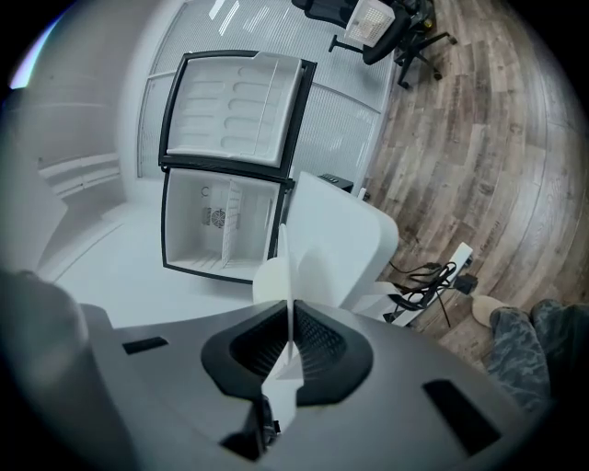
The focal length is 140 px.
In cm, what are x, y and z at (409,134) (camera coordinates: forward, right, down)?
(71.7, 85.1, -73.1)

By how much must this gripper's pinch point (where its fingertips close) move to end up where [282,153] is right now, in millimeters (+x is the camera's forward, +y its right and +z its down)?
(275, -28, -295)

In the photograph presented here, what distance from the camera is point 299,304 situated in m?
0.098

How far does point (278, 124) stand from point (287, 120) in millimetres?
34

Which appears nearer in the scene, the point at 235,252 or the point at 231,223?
the point at 231,223

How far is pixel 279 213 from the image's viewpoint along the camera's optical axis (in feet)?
1.588

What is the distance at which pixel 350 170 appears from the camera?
3.869 ft

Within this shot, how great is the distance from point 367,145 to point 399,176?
49.0cm

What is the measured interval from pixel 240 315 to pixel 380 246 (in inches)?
3.75

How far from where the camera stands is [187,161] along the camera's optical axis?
34.4 centimetres

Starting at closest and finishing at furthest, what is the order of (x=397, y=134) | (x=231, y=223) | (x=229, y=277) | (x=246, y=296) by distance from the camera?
(x=229, y=277) < (x=231, y=223) < (x=246, y=296) < (x=397, y=134)

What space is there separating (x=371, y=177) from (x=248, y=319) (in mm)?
1422

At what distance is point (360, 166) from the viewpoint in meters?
1.165

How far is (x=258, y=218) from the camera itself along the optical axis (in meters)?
0.679

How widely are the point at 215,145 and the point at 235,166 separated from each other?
0.303 ft

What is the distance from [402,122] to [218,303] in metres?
1.743

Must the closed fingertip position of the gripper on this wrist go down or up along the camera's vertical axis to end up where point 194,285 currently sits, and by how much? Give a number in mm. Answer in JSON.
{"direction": "down", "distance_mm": 215}

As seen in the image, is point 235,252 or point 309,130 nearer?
point 235,252

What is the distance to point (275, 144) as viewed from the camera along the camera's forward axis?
37.1cm

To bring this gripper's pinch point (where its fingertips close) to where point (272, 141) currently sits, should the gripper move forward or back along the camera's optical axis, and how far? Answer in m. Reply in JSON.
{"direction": "forward", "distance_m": 0.261}

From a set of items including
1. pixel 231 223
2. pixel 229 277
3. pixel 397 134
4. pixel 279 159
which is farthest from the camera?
pixel 397 134

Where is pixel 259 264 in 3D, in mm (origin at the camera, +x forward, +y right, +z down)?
(646, -165, 147)

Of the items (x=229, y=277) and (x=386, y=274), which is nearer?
(x=229, y=277)

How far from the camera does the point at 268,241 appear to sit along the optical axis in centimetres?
51.4

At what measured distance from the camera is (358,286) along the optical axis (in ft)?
0.304

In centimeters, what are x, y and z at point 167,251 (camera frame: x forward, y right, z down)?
(44.3, -51.4, 7.2)

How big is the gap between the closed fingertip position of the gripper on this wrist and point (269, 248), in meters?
0.411
